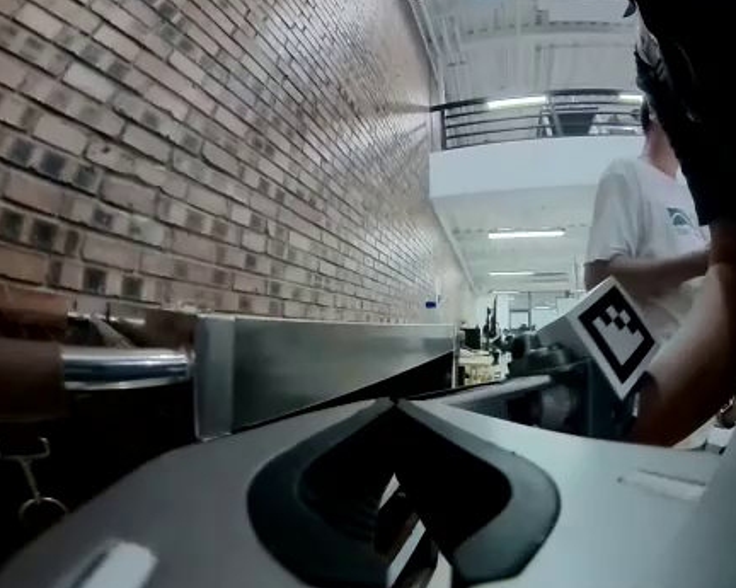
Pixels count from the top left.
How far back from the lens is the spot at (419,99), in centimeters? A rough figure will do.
250 centimeters

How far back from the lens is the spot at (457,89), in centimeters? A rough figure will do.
340 centimeters

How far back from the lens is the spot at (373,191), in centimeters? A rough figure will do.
147 centimeters

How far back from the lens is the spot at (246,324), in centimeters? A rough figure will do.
17 centimeters

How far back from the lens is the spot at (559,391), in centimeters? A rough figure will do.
13 centimeters

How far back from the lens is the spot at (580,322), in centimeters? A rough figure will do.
13 centimeters

